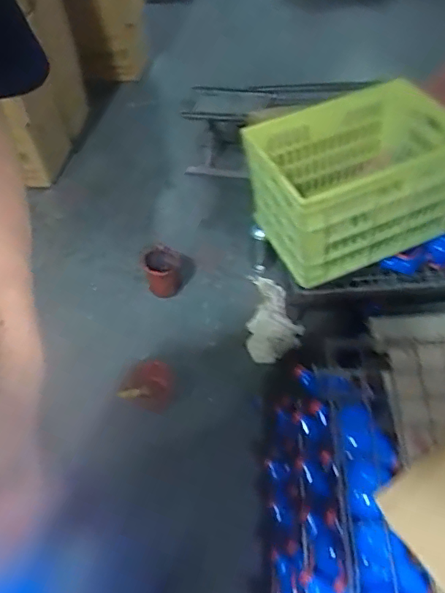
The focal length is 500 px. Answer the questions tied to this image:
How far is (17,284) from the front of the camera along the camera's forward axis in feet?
1.070

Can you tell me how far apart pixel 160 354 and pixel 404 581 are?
864 millimetres

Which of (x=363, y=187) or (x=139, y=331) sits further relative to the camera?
(x=139, y=331)

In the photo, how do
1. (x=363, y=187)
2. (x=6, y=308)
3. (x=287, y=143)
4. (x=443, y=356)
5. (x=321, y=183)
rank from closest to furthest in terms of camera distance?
(x=6, y=308)
(x=443, y=356)
(x=363, y=187)
(x=287, y=143)
(x=321, y=183)

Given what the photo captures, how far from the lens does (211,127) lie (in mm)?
1840

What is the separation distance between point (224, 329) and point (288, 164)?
0.501 meters

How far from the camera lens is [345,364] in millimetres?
851

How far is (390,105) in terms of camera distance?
4.099 ft

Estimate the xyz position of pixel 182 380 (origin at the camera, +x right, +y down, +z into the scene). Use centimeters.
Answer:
(-10.2, 21.5, 131.2)

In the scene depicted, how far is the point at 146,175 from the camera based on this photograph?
204.0 centimetres

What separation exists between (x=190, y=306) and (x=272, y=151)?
19.81 inches

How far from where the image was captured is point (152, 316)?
1.480m

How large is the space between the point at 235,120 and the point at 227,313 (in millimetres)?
702

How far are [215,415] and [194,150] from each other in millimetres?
1076

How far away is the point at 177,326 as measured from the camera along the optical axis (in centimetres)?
143.8

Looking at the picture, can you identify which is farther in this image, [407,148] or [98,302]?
[98,302]

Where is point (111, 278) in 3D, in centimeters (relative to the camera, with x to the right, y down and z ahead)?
(-35.1, -5.8, 161.1)

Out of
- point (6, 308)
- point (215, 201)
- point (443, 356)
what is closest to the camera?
point (6, 308)

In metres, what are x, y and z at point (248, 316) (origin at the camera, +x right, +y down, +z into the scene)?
(0.076, 0.057, 1.435)

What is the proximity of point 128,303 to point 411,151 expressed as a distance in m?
0.924

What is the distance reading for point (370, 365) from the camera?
81.2 cm

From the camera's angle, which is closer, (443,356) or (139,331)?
(443,356)

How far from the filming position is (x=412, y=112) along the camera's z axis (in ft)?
4.026
